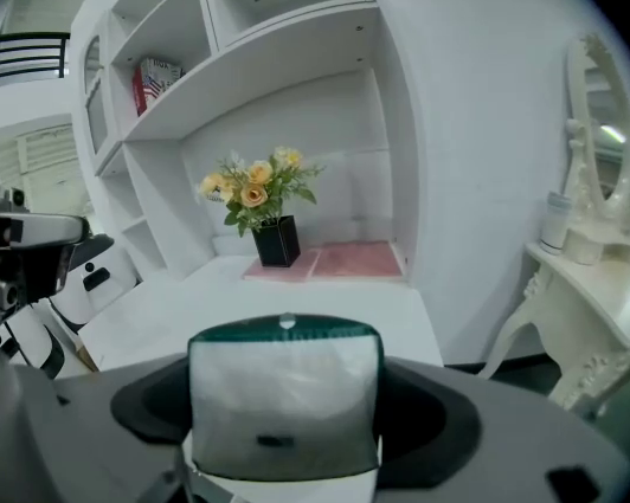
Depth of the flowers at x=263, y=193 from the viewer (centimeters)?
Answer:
~28.4 cm
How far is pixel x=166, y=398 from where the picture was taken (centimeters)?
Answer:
~4.1 cm
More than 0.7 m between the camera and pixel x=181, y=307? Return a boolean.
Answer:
false
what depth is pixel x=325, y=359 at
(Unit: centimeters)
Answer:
~6.4 cm
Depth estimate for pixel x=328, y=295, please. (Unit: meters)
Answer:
~0.358 m
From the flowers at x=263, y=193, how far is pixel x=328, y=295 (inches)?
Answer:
~9.0 in
